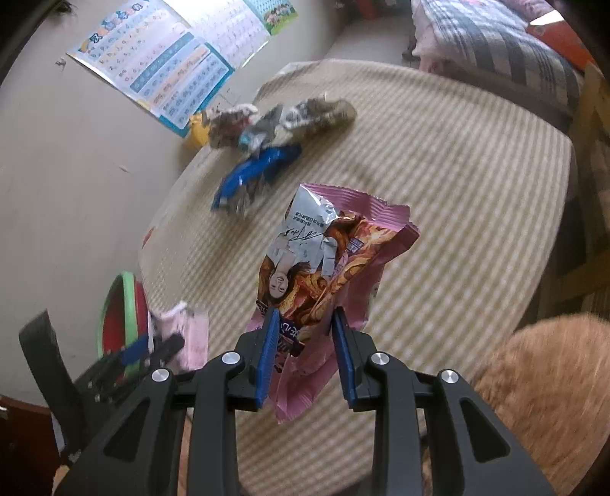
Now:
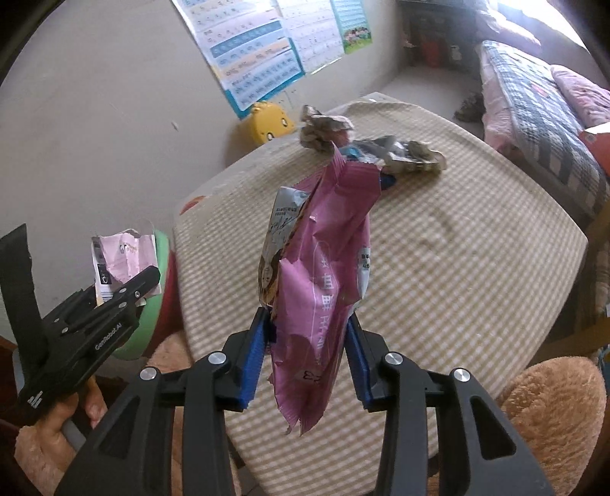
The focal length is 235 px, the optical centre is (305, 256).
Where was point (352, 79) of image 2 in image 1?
[288, 57]
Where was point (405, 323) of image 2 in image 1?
hidden
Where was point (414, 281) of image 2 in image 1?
hidden
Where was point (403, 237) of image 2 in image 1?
hidden
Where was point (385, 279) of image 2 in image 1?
hidden
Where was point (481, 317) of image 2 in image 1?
[427, 282]
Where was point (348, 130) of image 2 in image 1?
[249, 116]
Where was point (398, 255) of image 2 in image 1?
hidden
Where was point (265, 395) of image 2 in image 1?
hidden
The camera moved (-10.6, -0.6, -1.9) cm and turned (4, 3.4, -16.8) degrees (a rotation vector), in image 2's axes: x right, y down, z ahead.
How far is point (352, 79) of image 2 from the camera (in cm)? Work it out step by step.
In image 1: (288, 57)
Lens distortion: too large to triangulate
Depth by eye ≈ 102.1 cm
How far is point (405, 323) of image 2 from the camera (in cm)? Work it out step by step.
In image 1: hidden, so can't triangulate
Depth by eye ≈ 20.6 cm
